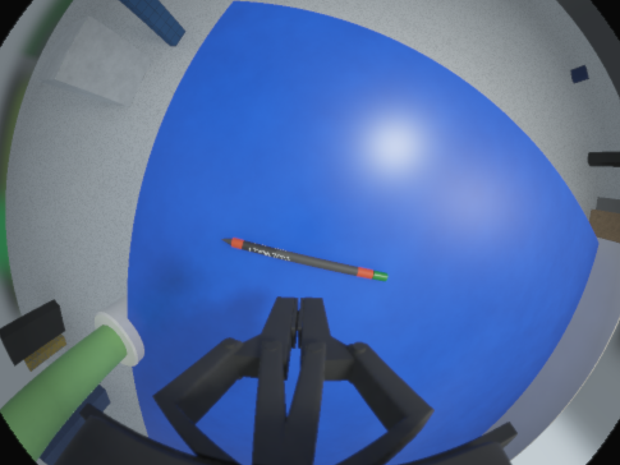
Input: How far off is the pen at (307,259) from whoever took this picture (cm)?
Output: 18.2
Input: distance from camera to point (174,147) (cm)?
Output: 17.5
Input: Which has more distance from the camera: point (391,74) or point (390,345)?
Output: point (390,345)
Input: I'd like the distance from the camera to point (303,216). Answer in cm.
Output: 18.4
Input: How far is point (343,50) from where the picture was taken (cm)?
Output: 15.6
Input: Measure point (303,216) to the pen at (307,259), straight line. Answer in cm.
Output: 3.6
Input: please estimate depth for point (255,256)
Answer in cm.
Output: 19.1
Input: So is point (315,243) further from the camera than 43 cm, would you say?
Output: No
